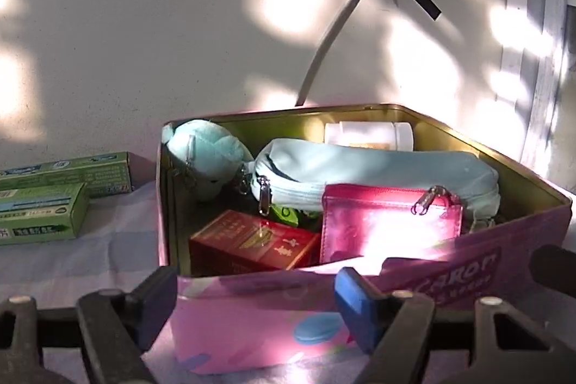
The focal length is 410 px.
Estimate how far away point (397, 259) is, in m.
0.204
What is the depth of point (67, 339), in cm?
8.7
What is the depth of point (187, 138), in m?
0.357
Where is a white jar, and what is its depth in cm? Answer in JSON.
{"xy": [367, 135], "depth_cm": 45.9}
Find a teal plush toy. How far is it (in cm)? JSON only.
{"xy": [205, 156], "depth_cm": 35.5}
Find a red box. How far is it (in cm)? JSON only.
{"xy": [251, 241], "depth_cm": 30.1}
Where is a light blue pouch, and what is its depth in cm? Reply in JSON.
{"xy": [373, 170], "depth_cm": 34.1}
